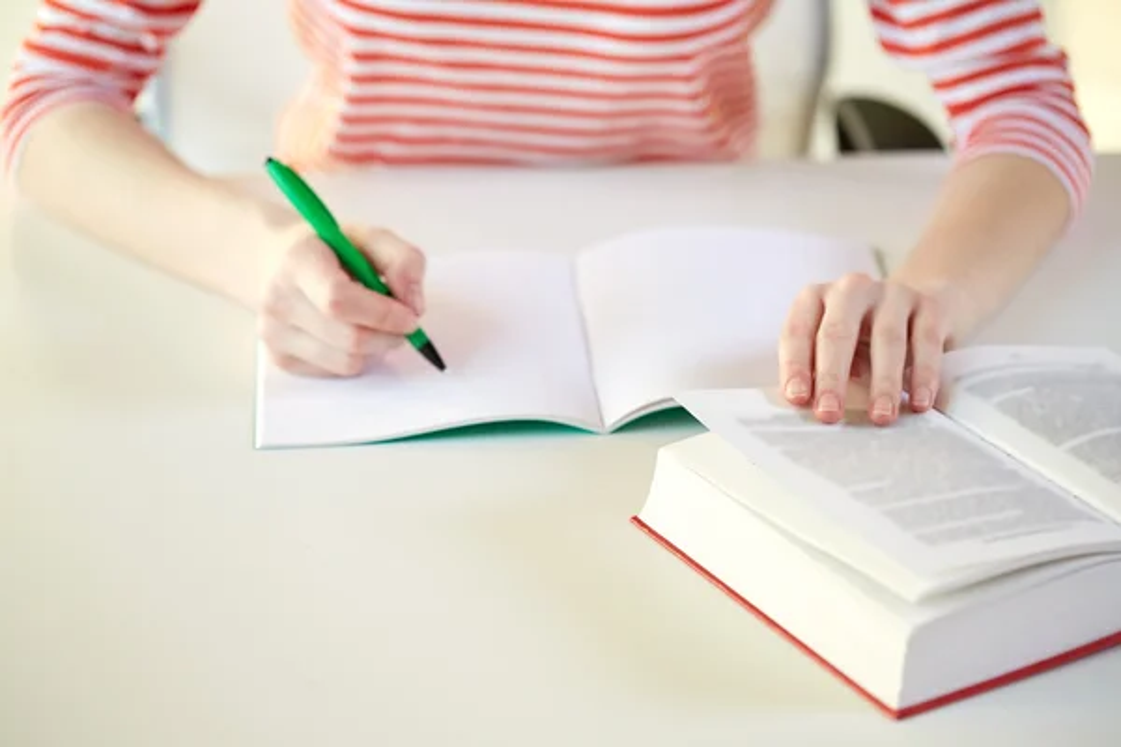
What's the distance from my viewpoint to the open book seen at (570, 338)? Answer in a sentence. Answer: The camera is 1.28 metres from the open book seen at (570, 338).
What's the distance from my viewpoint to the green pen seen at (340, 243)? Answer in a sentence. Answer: The camera is 1.24 metres from the green pen seen at (340, 243).
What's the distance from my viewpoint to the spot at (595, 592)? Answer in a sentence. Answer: The camera is 1.09 metres from the spot at (595, 592).
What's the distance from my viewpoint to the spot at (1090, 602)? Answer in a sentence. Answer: The camera is 1.04 metres from the spot at (1090, 602).
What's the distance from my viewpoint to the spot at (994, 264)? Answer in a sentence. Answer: The camera is 1.33 metres from the spot at (994, 264).
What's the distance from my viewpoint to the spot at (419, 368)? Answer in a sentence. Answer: The camera is 1.25 metres from the spot at (419, 368).
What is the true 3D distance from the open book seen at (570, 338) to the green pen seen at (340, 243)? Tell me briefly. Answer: Estimated: 0.14 metres.
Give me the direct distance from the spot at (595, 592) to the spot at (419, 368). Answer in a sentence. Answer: It's about 0.21 metres.
